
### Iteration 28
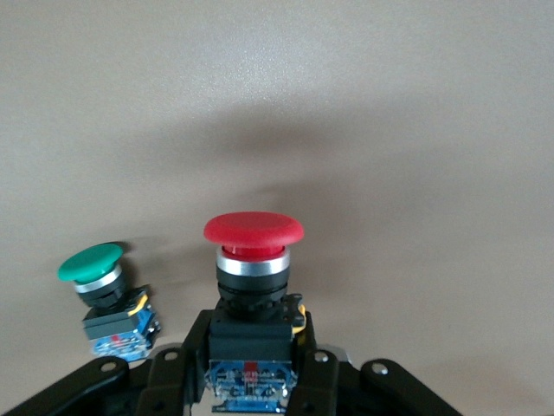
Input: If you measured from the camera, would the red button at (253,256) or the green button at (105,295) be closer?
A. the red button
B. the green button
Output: A
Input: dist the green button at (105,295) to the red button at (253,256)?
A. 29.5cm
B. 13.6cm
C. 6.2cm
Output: B
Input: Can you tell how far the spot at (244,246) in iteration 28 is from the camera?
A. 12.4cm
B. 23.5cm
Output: A

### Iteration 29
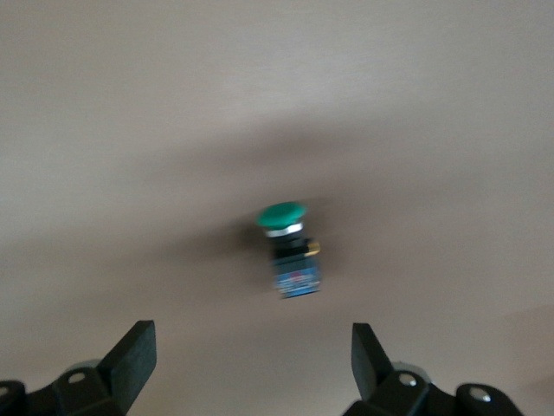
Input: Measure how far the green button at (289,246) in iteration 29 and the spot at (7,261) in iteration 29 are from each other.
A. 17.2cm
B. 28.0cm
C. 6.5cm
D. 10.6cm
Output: B
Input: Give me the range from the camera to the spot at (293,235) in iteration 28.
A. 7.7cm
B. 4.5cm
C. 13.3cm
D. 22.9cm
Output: C

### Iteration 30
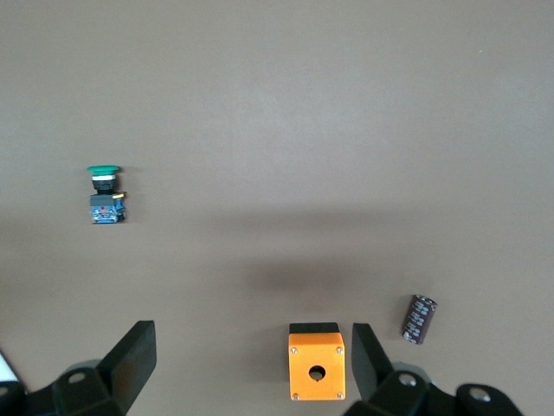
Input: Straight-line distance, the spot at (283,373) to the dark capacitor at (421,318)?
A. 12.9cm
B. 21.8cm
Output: B

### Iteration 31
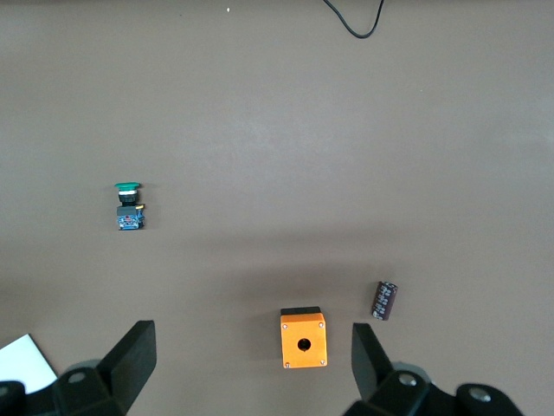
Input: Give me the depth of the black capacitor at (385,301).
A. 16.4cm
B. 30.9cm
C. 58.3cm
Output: C
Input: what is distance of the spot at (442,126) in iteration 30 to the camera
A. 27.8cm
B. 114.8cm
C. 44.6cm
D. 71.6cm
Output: C
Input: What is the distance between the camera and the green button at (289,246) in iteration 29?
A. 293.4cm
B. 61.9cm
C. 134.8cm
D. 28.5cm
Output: D
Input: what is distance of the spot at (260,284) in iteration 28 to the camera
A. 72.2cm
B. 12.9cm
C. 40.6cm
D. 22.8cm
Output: B
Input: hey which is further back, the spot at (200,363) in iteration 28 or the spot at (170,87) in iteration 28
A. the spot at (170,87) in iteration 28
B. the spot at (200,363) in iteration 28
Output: A
